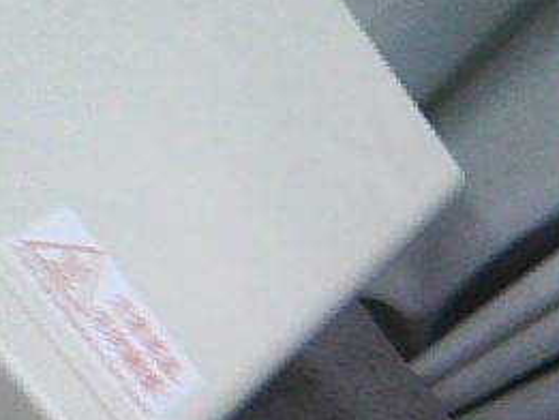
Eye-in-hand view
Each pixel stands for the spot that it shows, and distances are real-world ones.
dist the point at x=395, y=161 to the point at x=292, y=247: 3.4 inches.
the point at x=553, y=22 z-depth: 22.1 inches.
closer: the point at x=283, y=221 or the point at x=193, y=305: The point at x=193, y=305.
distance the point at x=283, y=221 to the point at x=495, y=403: 15.0 inches.
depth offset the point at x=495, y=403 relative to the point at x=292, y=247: 13.2 inches.
